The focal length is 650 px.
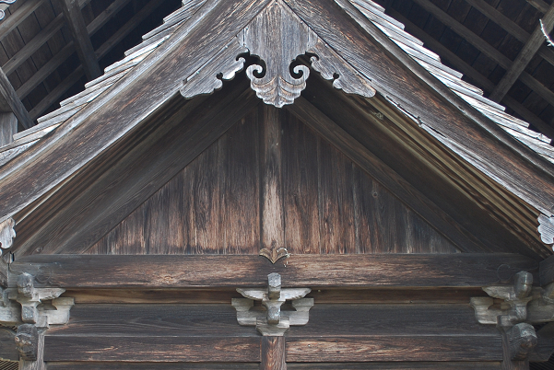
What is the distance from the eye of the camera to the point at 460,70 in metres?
5.80

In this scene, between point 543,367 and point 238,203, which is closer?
point 238,203

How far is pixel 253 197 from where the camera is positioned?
410cm

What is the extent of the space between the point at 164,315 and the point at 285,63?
5.47 feet

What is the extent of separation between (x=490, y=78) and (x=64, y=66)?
3589 mm

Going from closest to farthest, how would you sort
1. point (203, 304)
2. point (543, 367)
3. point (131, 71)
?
1. point (131, 71)
2. point (203, 304)
3. point (543, 367)

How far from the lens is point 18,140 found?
10.3ft

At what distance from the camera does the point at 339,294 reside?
13.0ft

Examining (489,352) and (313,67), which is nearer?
(313,67)

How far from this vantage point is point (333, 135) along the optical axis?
168 inches

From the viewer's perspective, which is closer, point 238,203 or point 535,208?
point 535,208

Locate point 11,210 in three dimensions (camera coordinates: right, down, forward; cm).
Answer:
(-129, 12, 304)

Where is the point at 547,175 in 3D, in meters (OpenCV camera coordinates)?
(1.30, -0.04, 3.32)

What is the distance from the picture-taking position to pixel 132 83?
3.20 metres

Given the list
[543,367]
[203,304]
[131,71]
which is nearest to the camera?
[131,71]

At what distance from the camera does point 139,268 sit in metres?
3.77

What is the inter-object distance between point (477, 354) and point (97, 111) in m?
2.58

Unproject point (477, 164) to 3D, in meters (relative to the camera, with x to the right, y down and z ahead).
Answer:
(0.99, -0.10, 3.35)

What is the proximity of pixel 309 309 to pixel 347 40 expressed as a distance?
5.25 feet

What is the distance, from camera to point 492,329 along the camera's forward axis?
13.2ft

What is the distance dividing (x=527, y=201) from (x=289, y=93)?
4.18ft

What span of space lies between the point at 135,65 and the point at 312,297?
1.74m

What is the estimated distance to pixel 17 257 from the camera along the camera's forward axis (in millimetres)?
3762
